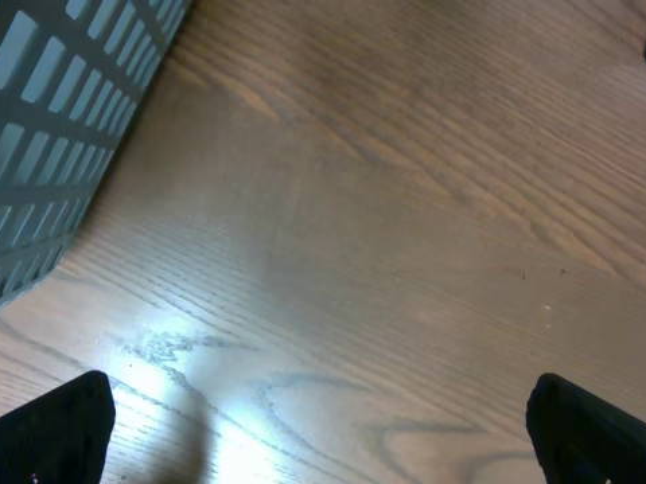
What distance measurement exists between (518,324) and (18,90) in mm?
405

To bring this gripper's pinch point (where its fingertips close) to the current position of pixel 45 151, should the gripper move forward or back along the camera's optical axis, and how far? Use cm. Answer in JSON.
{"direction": "forward", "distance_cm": 10.3}

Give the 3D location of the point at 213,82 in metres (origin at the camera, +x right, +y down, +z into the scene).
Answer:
(-0.088, -0.128, 0.350)

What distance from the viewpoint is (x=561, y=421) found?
84mm

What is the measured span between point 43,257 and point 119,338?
103 mm

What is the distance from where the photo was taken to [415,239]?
1.259 ft

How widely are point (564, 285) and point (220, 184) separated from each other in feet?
1.065

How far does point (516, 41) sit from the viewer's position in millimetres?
379

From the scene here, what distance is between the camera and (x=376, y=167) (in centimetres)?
37.3

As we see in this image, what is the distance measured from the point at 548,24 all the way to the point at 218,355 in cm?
40.6

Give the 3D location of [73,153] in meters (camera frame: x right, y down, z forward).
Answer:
(-0.135, -0.048, 0.233)

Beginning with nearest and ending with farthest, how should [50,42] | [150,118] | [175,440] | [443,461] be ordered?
[50,42]
[150,118]
[175,440]
[443,461]

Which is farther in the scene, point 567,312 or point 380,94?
point 567,312

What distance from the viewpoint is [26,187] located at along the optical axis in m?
0.199

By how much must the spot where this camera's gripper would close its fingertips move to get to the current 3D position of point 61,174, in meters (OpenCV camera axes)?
(-0.140, -0.071, 0.139)

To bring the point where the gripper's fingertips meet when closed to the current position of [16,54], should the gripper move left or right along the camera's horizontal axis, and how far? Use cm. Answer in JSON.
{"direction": "left", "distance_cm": 9.8}

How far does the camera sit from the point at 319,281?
37.6 cm

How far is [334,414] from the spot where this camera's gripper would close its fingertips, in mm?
318

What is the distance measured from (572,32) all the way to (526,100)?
2.85 inches

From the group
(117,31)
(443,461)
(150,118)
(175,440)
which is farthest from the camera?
(443,461)

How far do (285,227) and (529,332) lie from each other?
246mm

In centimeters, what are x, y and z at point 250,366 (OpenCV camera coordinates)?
(-6.2, 10.7, 37.5)

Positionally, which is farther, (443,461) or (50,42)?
(443,461)

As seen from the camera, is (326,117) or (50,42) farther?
(326,117)

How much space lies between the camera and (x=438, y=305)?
39.2 centimetres

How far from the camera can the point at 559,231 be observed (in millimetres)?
401

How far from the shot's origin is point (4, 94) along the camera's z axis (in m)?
0.145
